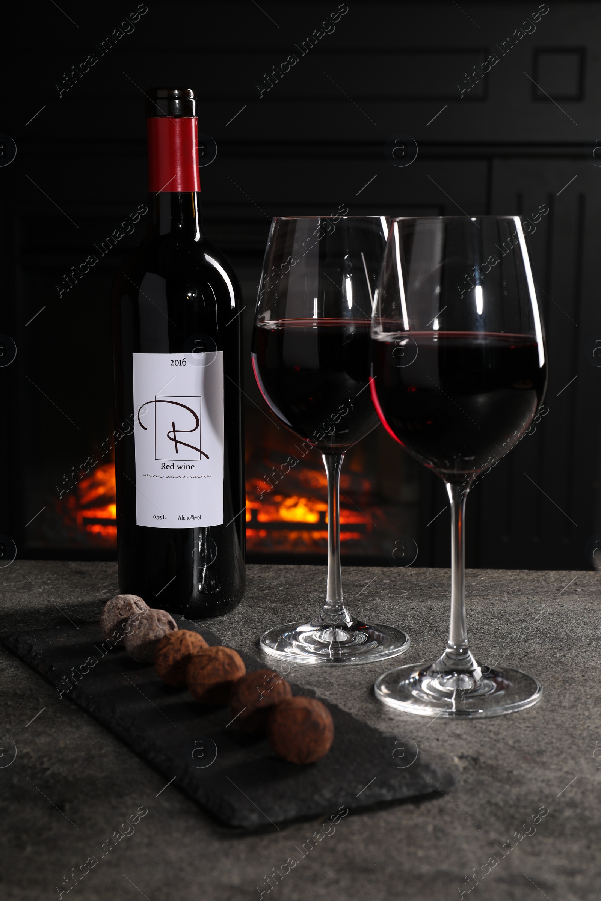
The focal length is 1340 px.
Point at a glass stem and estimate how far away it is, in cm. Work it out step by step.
Location: (458, 617)
Edges: (454, 484), (456, 671)
Apparent size = sqrt((456 - 454)^2 + (671 - 484)^2) = 187 px
True size ≈ 9.0 cm
Distance = focal length * true size / apparent size = 1340 * 9.0 / 187 = 64.5 cm
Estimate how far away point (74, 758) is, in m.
0.573
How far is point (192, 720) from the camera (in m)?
0.595
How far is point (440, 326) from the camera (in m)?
0.613
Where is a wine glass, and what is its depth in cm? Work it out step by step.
Location: (457, 407)
Edges: (457, 216), (457, 714)
Apparent size = 714 - 216 = 498 px
True size ≈ 23.1 cm
Distance = focal length * true size / apparent size = 1340 * 23.1 / 498 = 62.2 cm
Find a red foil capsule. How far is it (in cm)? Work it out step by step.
Location: (173, 154)
Edges: (171, 116), (174, 191)
Apparent size = sqrt((174 - 171)^2 + (191 - 116)^2) = 75 px
True size ≈ 4.3 cm
Distance = focal length * true size / apparent size = 1340 * 4.3 / 75 = 76.8 cm
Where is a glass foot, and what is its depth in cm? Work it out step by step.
Location: (457, 692)
Edges: (374, 688), (541, 694)
Apparent size = sqrt((541 - 374)^2 + (694 - 688)^2) = 167 px
True size ≈ 7.9 cm
Distance = focal length * true size / apparent size = 1340 * 7.9 / 167 = 63.4 cm
